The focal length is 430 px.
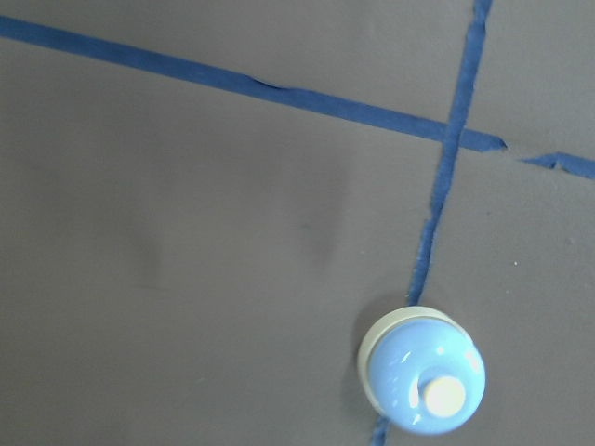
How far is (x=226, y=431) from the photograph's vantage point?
243 millimetres

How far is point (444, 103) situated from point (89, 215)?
0.20m

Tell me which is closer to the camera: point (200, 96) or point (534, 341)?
point (200, 96)

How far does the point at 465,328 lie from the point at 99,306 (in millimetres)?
203

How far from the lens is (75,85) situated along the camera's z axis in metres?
0.22

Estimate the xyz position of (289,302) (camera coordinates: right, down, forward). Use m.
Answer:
(-0.005, 0.042, 0.238)

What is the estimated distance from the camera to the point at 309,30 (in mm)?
223

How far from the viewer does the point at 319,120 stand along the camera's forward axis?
22.9 cm

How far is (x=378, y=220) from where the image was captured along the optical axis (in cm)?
23.6

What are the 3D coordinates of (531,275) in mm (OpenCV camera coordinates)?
(133, 28, 246)

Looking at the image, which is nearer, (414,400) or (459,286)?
(414,400)

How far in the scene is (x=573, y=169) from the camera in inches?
9.48

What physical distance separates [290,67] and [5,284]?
0.616ft

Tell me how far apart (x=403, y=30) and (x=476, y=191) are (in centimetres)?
9.5

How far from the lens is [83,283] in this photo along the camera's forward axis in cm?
22.9

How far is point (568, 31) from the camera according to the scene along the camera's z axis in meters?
0.23

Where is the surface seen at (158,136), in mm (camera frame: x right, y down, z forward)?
(-72, -46, 224)

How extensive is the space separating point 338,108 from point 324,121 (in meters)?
0.01

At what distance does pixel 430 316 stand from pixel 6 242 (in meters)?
0.23

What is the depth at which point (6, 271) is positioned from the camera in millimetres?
225

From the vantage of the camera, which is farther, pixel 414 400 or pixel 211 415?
pixel 211 415
